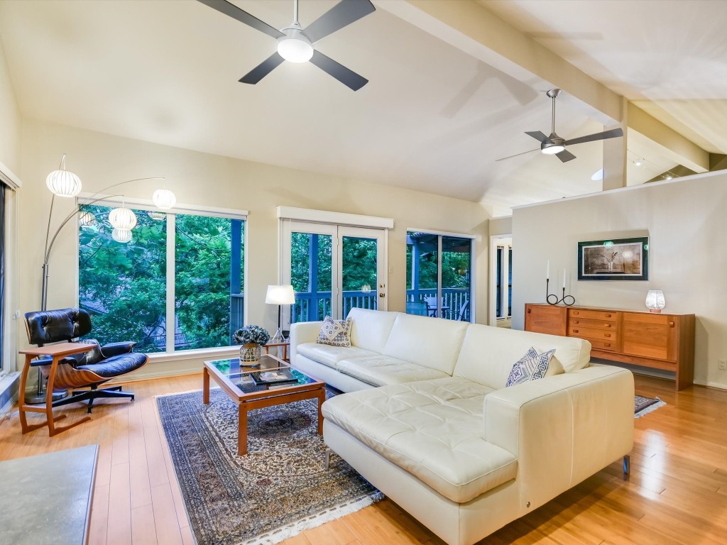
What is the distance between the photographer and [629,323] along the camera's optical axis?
172 inches

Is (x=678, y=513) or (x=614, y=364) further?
(x=614, y=364)

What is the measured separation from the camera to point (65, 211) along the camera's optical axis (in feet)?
12.6

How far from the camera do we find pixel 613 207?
16.3 feet

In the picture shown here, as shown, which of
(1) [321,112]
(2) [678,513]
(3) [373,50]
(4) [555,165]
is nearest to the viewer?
(2) [678,513]

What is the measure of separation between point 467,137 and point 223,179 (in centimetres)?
345

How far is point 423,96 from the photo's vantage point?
14.1ft

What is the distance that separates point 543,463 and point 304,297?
417 cm

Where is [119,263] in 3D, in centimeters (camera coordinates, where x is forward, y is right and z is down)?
(426, -283, -10)

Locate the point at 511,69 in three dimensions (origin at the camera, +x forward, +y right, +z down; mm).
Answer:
(3367, 1359, -1868)

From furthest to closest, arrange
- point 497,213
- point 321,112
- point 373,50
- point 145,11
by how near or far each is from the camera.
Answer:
1. point 497,213
2. point 321,112
3. point 373,50
4. point 145,11

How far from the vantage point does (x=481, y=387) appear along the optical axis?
261cm

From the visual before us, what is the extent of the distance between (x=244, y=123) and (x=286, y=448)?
353 centimetres

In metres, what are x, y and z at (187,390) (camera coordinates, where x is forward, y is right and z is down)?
(3.84, -1.84, 1.24)

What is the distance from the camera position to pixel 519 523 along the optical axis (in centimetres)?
183

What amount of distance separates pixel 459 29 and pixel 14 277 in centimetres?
453

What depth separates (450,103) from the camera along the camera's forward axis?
14.8ft

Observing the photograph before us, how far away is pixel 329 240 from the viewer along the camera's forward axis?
5641 mm

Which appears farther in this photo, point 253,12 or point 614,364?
point 614,364

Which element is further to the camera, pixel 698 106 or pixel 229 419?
pixel 698 106

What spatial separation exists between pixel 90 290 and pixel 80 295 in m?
0.10

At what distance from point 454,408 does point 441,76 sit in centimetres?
351

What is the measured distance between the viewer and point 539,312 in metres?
5.41
